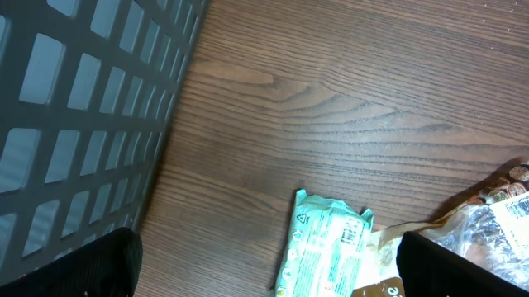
(1) Please give the horizontal and the vertical move that line up the jaws with the grey basket at pixel (96, 54). Answer in inches.
Solution: Shift it 3.2 inches left and 2.2 inches up.
(2) What's the distance to the grey basket at pixel (96, 54) from the camera position? Answer in inches.
Solution: Approximately 5.1 inches.
(3) How far in front of the end effector tip, along its axis, is the teal packet at pixel (329, 232)? Answer in inches.
Solution: Close to 4.9 inches.
(4) In order to align with the teal packet at pixel (329, 232), should the arm translate left or right?
Solution: Right, judging by the image.
